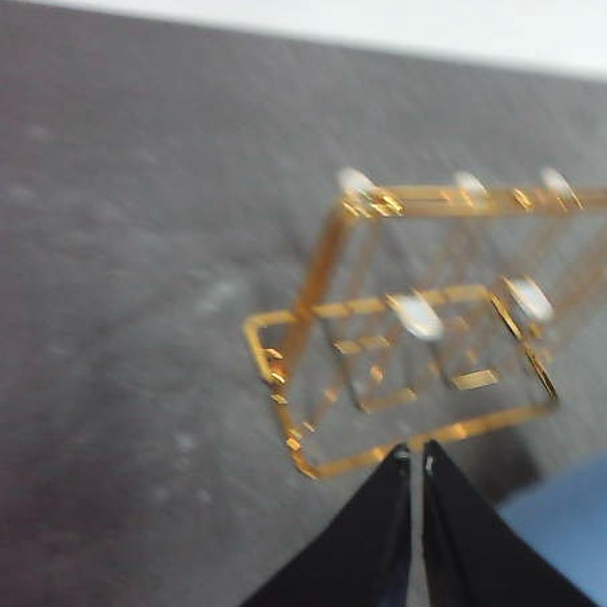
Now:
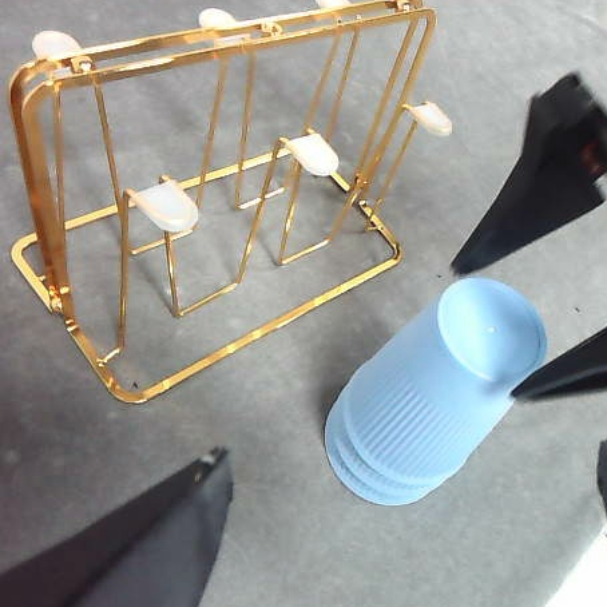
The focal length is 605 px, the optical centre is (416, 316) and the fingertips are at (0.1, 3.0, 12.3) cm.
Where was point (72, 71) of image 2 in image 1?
[386, 205]
